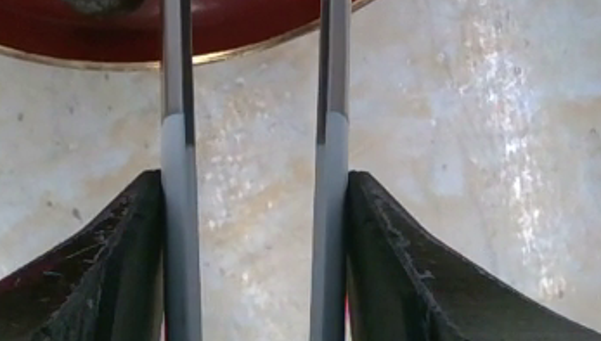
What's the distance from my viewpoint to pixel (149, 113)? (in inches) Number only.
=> 10
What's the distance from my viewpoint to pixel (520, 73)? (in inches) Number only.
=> 10
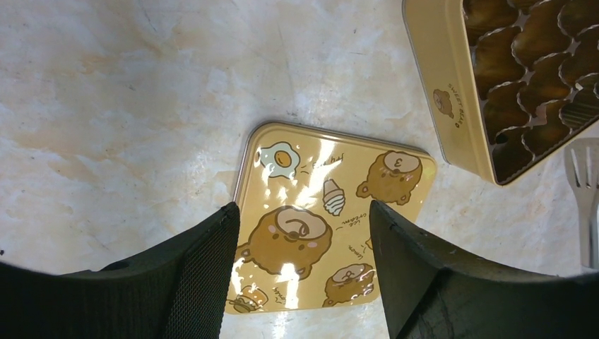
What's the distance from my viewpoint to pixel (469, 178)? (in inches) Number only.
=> 13
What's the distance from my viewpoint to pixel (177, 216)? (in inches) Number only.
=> 9
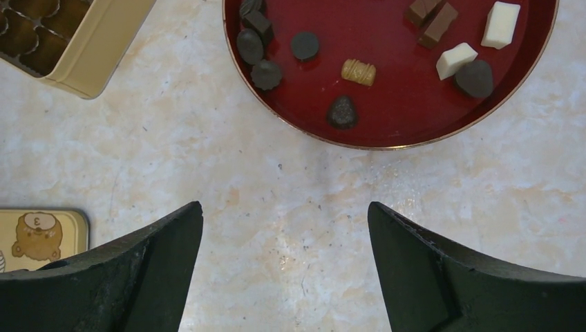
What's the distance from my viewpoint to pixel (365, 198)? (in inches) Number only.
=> 11
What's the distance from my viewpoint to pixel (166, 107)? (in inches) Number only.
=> 13
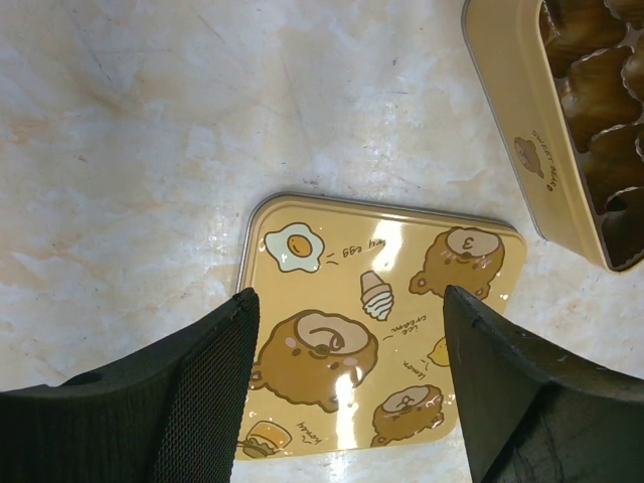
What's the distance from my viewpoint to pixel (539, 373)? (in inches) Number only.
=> 3
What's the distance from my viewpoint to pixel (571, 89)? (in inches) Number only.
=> 9
